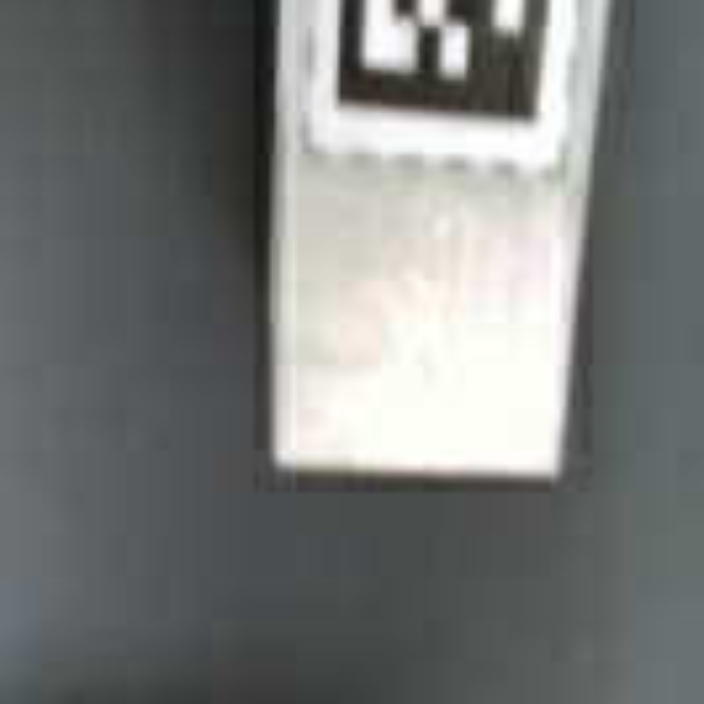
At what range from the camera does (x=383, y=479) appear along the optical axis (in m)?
0.121

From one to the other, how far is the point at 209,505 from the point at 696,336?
71 millimetres

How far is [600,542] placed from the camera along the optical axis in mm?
127

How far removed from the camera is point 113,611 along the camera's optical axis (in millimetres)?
120

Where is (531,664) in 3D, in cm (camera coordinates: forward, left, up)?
(13.0, -2.8, -2.7)

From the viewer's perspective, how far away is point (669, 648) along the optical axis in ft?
0.433

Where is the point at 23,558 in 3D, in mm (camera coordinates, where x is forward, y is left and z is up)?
(117, 47, -17)

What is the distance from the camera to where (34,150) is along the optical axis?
10.7 centimetres

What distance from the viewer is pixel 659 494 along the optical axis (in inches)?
5.00

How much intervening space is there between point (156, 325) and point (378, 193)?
0.043 m

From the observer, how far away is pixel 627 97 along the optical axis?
0.115 m

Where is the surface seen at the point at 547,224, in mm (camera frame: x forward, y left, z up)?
(85, -20, 7)

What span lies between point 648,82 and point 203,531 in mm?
70

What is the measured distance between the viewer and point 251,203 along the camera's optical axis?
11.2 centimetres

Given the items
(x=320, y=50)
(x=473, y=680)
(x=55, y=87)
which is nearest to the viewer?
(x=320, y=50)

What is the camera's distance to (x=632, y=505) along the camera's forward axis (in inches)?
4.99

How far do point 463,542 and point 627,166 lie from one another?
0.037 m

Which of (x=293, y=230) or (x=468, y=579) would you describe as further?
(x=468, y=579)

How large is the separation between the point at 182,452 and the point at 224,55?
0.032 meters

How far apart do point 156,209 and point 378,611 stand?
0.047 m

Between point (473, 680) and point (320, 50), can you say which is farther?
point (473, 680)

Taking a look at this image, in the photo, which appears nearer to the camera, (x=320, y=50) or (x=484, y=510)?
(x=320, y=50)

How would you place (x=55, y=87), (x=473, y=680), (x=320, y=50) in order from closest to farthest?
1. (x=320, y=50)
2. (x=55, y=87)
3. (x=473, y=680)
